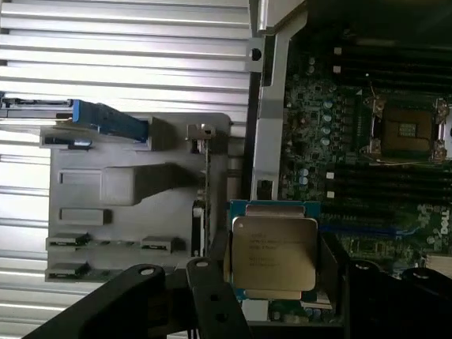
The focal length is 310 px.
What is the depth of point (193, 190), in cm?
36.7
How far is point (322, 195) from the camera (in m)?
0.35
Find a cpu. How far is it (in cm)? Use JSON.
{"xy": [274, 255], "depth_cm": 13.8}
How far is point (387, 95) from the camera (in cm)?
35.1
